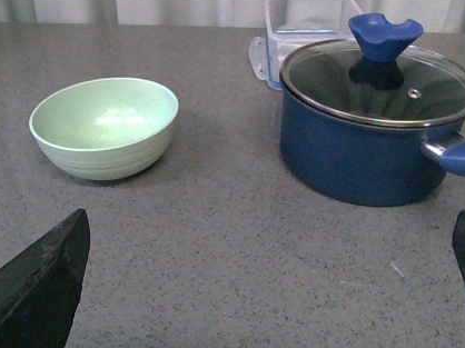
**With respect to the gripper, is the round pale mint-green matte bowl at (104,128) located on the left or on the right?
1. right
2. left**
2

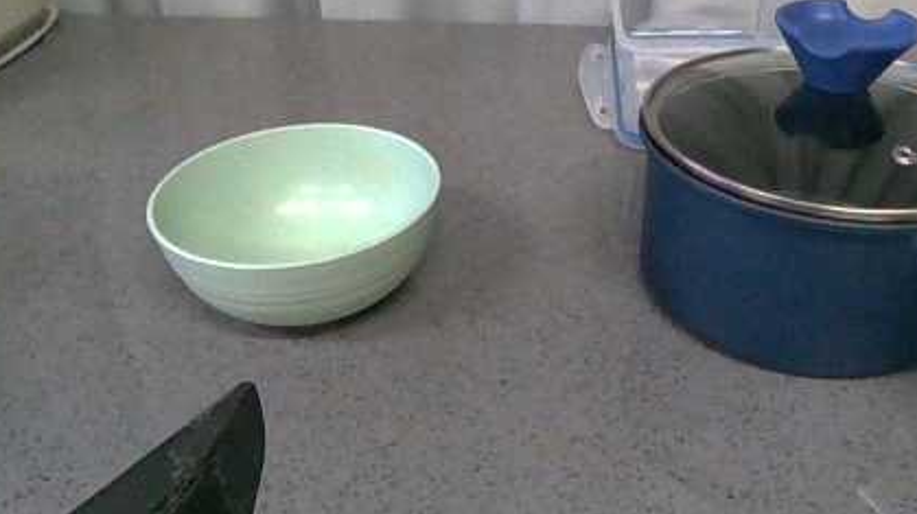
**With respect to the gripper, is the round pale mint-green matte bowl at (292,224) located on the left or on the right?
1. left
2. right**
1

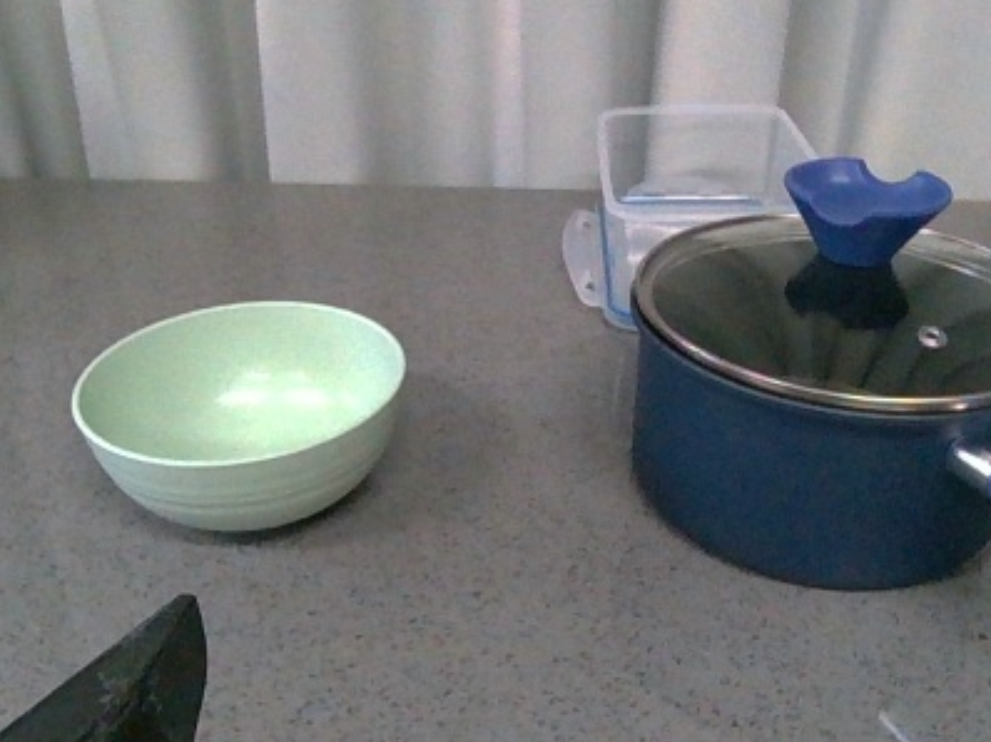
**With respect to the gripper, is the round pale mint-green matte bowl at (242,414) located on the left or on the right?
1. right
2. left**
2

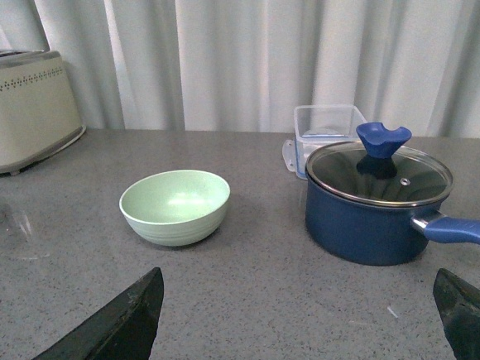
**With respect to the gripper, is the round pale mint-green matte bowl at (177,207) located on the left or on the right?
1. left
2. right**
1

